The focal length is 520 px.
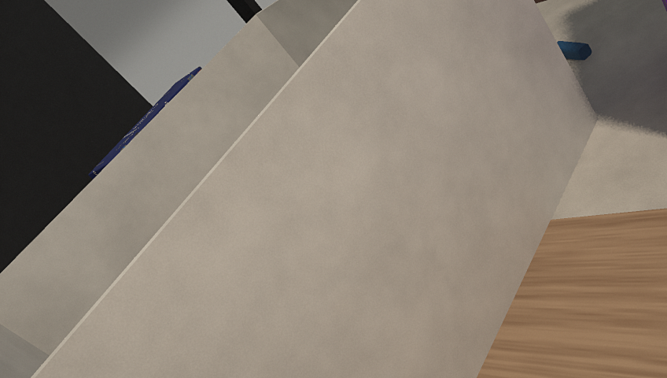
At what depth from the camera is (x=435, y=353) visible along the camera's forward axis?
31.4 centimetres

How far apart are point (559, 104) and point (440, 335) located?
0.208m

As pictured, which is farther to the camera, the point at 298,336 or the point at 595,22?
the point at 595,22

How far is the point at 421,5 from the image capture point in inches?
12.44

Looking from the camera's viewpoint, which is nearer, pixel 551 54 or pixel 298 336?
pixel 298 336

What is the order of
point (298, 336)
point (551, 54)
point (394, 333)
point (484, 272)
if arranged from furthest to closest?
point (551, 54) → point (484, 272) → point (394, 333) → point (298, 336)

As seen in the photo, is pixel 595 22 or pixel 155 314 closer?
pixel 155 314

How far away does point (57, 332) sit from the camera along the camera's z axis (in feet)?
1.500

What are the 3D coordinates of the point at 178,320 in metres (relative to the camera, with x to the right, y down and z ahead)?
(-0.067, 0.056, 0.222)

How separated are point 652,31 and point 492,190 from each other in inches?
10.40

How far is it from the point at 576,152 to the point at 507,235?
0.111 m

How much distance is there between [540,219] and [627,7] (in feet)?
0.956

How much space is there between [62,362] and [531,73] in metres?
0.344

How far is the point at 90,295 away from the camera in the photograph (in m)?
0.473

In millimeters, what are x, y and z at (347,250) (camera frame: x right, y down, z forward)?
(7, 33, 277)

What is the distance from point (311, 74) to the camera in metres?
0.267

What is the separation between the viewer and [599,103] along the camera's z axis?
1.475ft

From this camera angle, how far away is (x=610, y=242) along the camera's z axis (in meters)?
0.343

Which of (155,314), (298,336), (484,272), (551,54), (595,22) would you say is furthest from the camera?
(595,22)

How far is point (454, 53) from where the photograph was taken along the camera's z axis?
332 millimetres

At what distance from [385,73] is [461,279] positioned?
0.138 meters

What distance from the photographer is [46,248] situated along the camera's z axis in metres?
0.454

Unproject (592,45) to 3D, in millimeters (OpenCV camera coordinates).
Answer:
(260, -144, 519)
